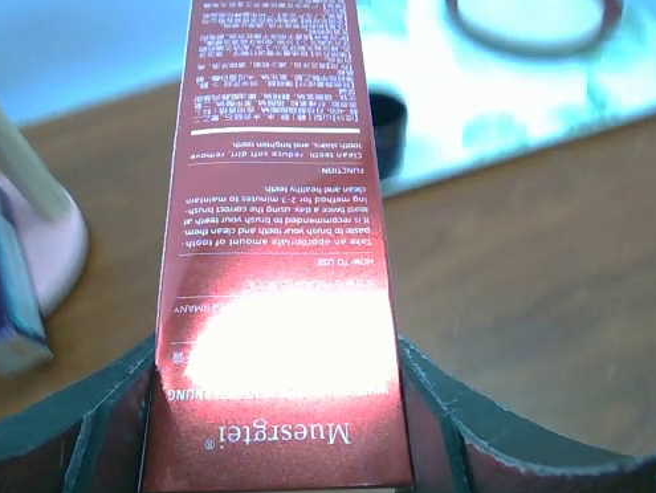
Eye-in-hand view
Operator: Which is further off, the surface at <47, 312> or the surface at <522, 21>? Return JSON.
Robot: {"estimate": "surface at <522, 21>"}
Operator: How far into the scene is the surface at <403, 463>, counting from the camera (inches)? Return JSON.
Robot: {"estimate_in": 4.1}
Operator: Estimate depth: the surface at <260, 338>. Use inches. Return JSON.
Robot: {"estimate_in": 4.5}
Operator: camera to the surface at <544, 330> distance pls
Use inches. Return JSON.
Robot: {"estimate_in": 16.5}
Operator: distance camera the surface at <547, 241>
Use inches. Return JSON.
Robot: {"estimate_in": 18.3}
Operator: The surface at <121, 82> — depth (inches)? Return JSON.
Robot: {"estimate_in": 24.2}
Operator: I'd like to know the distance between the surface at <547, 241> and the surface at <47, 312>. Use inches. Return JSON.
Robot: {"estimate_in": 17.7}
Operator: Straight-line distance, the surface at <121, 82> to the surface at <544, 330> (inches)? Return JSON.
Robot: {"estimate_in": 21.1}
